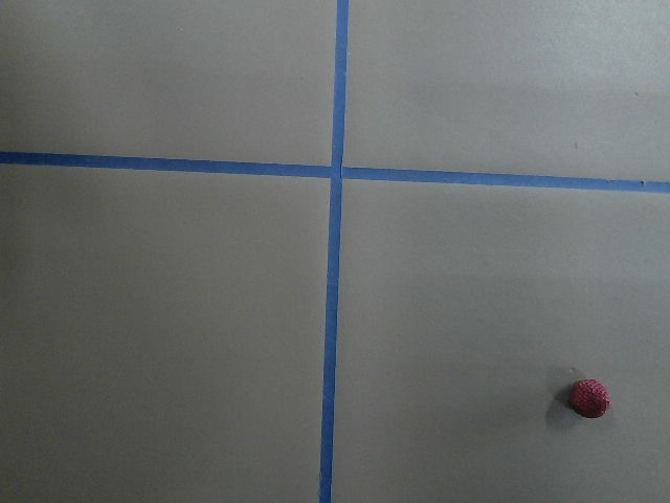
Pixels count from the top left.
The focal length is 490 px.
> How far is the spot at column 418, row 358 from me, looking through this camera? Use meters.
approx. 0.406 meters
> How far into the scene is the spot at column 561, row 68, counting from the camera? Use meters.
approx. 0.418 meters
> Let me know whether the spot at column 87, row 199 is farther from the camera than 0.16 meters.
yes
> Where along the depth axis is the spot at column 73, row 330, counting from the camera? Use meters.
approx. 0.391 meters
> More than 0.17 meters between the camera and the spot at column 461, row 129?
yes
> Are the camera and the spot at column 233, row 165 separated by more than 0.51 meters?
no
